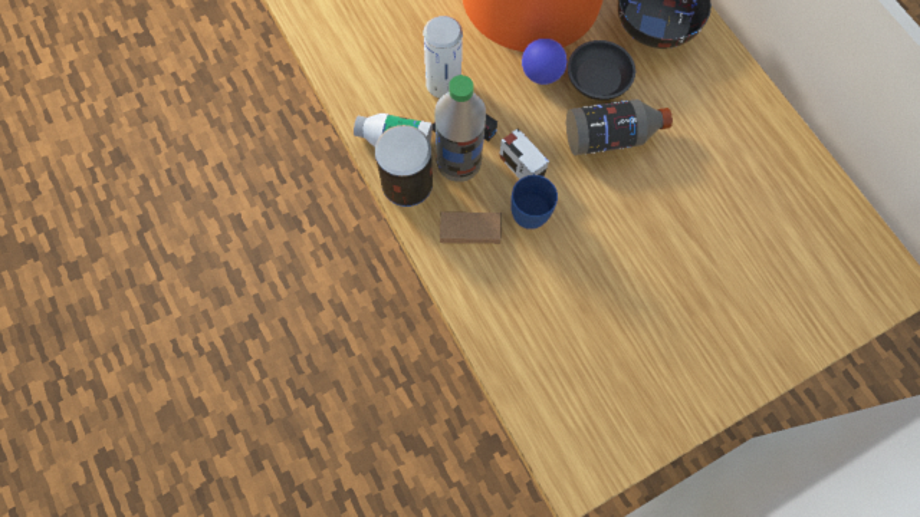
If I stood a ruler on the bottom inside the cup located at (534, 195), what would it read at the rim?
5.1cm
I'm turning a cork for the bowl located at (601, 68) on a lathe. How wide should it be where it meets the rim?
9.4cm
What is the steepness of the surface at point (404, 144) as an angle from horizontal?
0 deg
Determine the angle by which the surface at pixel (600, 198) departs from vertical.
90 deg
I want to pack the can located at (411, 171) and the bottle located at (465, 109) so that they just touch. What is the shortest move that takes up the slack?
1.4cm
